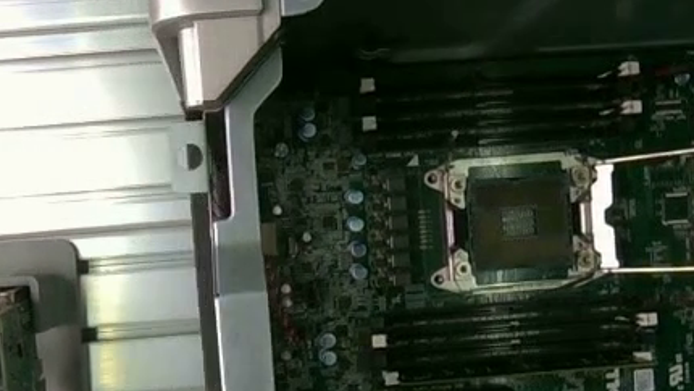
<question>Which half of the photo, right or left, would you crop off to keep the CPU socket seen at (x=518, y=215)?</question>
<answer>left</answer>
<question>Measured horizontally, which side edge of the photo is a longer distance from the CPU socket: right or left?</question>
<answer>left</answer>
